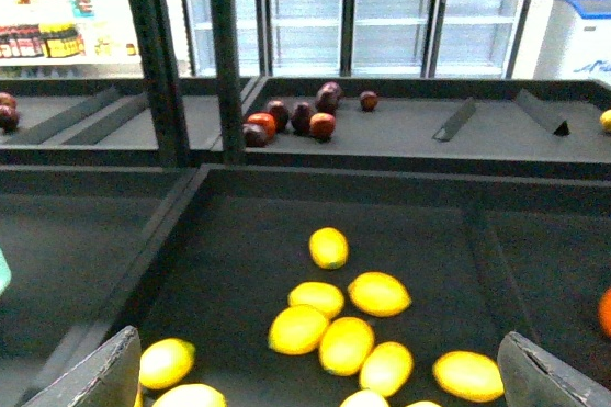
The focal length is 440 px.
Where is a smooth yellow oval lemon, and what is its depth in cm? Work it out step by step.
Location: (376, 292)
Edge pixels: (359, 275), (397, 313)
Size in pixels = √((397 - 359)² + (313 - 275)²) = 54 px
Real size ≈ 8.0 cm
Distance from the camera = focal length × real size / size in pixels = 440 × 8.0 / 54 = 65.2 cm
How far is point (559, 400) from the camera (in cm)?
8.0
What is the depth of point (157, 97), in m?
0.862
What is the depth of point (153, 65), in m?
0.828
